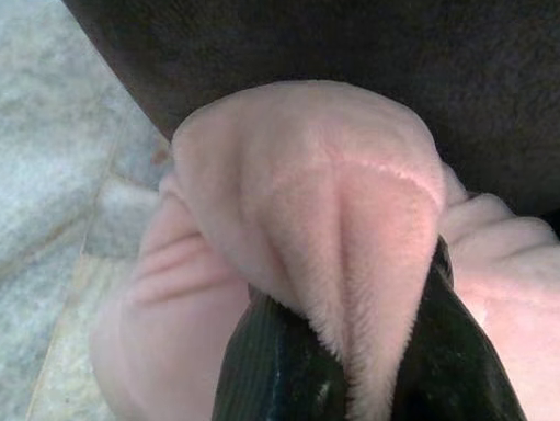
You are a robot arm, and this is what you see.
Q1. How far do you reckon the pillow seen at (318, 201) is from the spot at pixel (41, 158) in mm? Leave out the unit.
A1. 454

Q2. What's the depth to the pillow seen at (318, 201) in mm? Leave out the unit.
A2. 57

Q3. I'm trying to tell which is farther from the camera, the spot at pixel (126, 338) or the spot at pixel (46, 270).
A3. spot at pixel (46, 270)

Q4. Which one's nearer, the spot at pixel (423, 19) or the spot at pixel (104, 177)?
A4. spot at pixel (423, 19)

